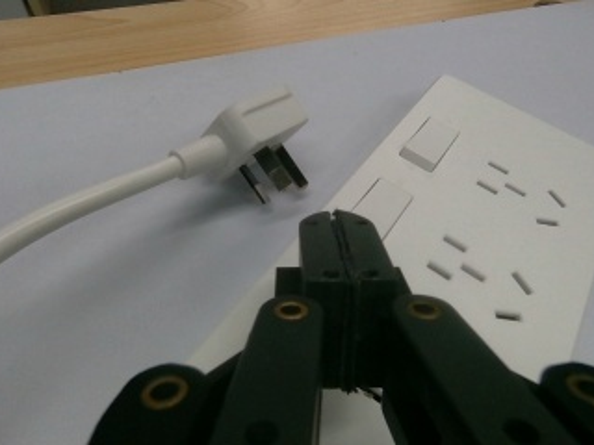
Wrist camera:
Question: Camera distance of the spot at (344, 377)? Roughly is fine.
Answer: Approximately 0.08 metres

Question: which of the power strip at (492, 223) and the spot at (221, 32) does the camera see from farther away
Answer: The spot at (221, 32)

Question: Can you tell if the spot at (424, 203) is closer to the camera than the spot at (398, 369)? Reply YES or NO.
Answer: NO

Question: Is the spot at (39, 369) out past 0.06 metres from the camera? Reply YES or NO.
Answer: YES

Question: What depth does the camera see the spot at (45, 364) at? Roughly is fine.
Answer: Approximately 0.12 metres

